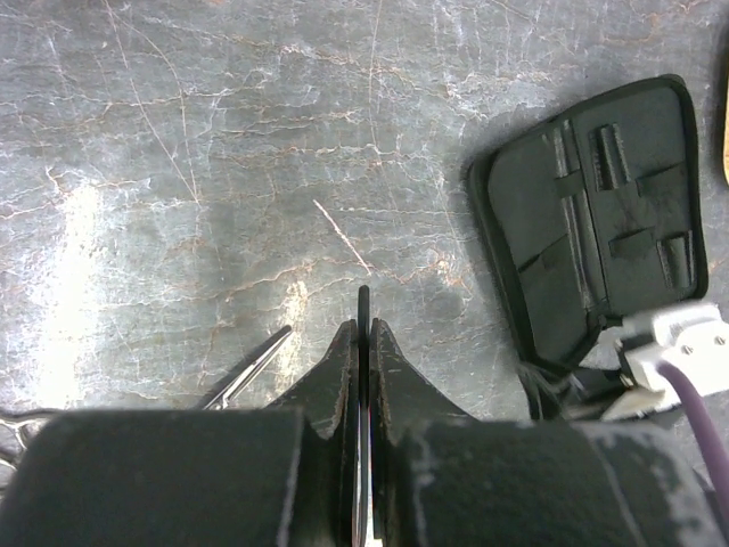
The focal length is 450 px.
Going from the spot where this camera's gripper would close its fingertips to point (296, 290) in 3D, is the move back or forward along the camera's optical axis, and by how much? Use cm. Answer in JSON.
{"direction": "forward", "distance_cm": 16.1}

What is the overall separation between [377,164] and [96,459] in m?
0.301

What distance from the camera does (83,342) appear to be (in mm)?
261

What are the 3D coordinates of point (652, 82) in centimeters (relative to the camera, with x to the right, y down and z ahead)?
(25.8, -17.7, 40.5)

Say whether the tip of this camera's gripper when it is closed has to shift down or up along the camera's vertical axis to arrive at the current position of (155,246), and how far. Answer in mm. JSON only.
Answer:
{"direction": "up", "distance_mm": 36}

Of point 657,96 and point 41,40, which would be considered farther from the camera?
point 657,96

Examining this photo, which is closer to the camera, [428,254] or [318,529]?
[318,529]

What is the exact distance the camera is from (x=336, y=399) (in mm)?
84

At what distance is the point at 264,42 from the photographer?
27.1cm

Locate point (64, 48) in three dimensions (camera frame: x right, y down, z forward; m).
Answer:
(-0.161, -0.119, 0.232)

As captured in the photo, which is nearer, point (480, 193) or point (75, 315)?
point (75, 315)

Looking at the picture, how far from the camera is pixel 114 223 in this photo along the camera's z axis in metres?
0.257

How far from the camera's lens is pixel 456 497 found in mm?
30

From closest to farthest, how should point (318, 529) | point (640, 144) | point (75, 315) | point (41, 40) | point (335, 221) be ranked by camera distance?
point (318, 529), point (41, 40), point (75, 315), point (335, 221), point (640, 144)

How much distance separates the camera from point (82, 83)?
0.238m

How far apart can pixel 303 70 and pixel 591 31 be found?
10.21 inches

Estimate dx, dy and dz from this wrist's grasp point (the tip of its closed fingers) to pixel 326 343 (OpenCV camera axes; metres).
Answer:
(-0.031, 0.031, 0.178)

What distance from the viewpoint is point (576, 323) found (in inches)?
16.50

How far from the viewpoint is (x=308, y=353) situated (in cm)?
32.3

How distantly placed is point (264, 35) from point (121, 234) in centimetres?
14.7

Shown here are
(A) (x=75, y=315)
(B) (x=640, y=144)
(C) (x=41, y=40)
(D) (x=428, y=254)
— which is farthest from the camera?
(B) (x=640, y=144)

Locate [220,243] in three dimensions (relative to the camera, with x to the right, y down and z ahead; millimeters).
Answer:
(-96, -20, 283)

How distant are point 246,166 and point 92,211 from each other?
0.091 metres

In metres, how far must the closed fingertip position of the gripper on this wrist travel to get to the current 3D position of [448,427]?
0.116

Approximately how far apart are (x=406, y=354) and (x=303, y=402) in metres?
0.284

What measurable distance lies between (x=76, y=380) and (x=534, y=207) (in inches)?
14.04

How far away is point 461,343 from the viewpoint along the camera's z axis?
0.381m
